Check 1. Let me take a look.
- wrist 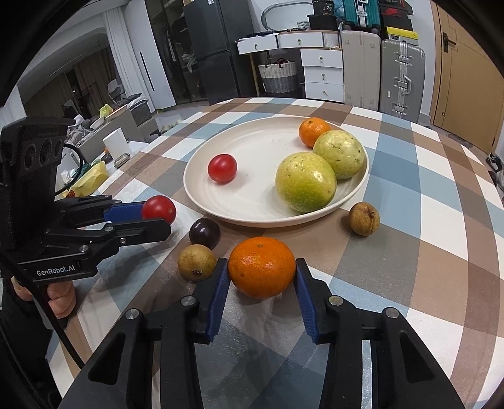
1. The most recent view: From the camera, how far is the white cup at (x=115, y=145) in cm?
48.6
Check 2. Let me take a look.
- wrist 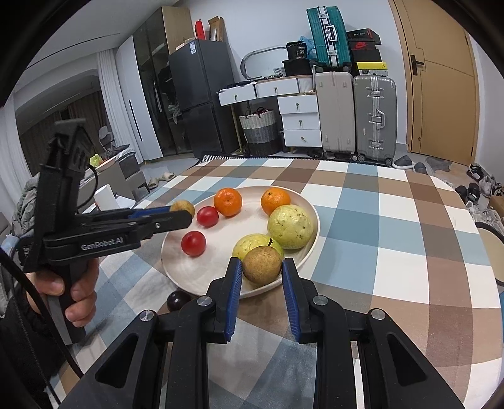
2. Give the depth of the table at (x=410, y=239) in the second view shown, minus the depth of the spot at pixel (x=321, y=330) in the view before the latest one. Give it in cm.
10.5
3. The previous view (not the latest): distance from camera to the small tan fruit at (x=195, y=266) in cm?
11.1
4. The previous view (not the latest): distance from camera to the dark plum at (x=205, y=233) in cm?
13.2
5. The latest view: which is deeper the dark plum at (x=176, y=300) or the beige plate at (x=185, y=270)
beige plate
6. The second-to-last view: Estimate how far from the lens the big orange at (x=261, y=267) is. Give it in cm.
9.5
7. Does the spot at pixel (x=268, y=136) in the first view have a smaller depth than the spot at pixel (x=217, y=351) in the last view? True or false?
false
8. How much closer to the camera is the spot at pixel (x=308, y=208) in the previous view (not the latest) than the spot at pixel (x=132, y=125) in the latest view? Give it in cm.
256.8
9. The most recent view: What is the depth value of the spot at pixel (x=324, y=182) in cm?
29.8
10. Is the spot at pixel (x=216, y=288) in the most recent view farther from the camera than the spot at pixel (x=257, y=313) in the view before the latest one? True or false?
false
